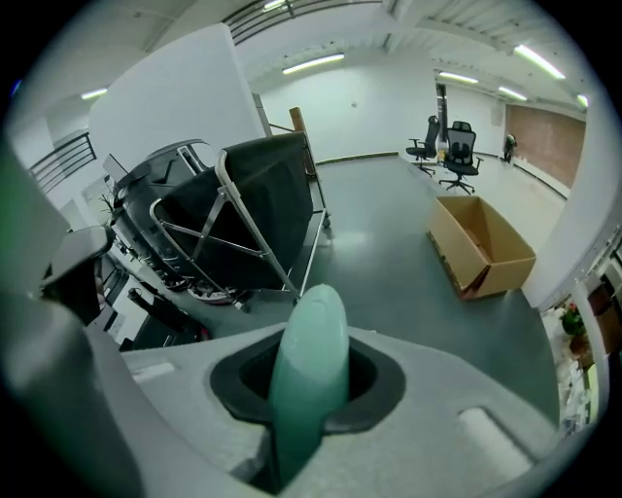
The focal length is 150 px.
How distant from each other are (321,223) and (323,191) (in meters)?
1.173

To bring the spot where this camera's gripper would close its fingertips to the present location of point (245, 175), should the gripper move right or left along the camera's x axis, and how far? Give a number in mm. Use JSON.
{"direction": "left", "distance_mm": 181}

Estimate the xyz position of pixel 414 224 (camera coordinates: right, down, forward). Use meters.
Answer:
(0.873, -0.224, 1.098)

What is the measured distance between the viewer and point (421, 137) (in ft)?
8.009

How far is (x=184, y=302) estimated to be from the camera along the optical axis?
41.50 inches

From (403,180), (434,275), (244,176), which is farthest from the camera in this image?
(403,180)

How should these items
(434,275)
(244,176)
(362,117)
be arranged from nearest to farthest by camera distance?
1. (244,176)
2. (434,275)
3. (362,117)

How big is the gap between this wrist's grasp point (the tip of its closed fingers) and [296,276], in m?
0.881

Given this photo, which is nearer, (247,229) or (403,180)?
(247,229)

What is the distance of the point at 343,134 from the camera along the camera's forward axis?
288.6 centimetres

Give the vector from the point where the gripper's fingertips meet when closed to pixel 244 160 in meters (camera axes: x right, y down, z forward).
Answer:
(-0.179, -0.298, 0.239)

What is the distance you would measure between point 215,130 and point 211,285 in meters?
1.214

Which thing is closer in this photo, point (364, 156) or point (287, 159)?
point (287, 159)

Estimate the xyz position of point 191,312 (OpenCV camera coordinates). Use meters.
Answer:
(-0.986, 0.511, 0.952)

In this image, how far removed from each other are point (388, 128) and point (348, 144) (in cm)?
100.4

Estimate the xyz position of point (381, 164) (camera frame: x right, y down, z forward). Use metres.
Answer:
(1.379, -1.705, 2.529)

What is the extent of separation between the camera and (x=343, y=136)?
9.569 feet

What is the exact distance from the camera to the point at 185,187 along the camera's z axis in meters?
0.364

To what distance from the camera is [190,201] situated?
39.4 centimetres

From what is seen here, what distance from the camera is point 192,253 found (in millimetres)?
581

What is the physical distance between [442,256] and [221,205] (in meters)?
1.169

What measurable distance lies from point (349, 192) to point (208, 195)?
1.755m

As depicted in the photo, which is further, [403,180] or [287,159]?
[403,180]

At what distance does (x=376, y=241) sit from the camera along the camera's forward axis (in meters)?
1.060

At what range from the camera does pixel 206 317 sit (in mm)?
902

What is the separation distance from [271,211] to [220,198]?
0.659 feet

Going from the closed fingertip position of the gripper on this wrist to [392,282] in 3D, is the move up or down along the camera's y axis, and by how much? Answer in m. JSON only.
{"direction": "down", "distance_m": 0.137}
